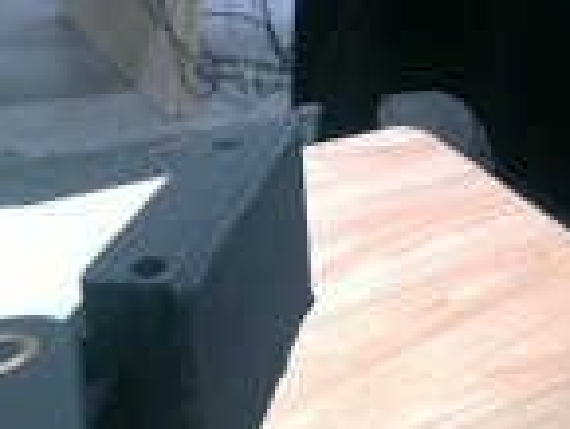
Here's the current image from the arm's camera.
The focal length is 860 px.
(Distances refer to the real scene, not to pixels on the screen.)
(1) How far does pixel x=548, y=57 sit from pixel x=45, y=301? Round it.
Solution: 118 centimeters
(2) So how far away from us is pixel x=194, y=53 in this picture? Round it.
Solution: 182 centimeters
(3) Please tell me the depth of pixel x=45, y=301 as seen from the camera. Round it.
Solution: 47 centimeters
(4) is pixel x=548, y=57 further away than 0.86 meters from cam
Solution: yes
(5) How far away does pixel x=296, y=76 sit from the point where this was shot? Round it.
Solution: 163 centimeters
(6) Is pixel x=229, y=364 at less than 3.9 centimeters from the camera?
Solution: no
